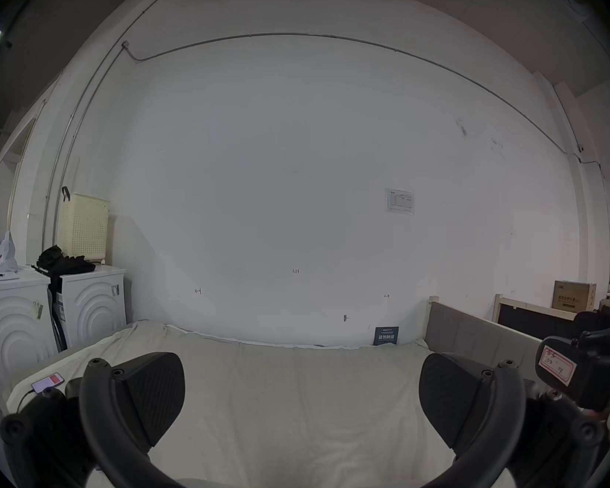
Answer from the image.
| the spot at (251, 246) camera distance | 1.28 m. |
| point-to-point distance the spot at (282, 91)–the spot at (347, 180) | 0.86 m. |
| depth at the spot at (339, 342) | 1.27 m. |
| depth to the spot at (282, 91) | 1.32 m. |
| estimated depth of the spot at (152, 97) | 1.28 m. |
